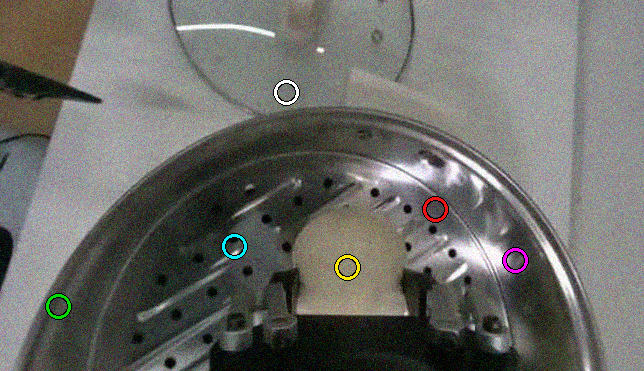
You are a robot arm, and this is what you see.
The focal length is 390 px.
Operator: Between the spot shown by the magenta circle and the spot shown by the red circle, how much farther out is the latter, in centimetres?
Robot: 3.8 centimeters.
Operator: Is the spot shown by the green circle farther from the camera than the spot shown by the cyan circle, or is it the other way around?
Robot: The spot shown by the cyan circle.
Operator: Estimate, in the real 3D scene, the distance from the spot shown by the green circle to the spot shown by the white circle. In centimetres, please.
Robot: 32.0 centimeters.
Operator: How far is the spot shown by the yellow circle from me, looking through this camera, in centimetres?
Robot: 22.6 centimeters.
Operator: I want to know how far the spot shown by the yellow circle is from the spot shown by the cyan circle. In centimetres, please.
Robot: 8.0 centimeters.
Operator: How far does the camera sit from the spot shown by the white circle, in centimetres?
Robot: 43.9 centimeters.
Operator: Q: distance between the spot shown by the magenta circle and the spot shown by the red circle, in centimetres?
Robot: 6.2 centimeters.
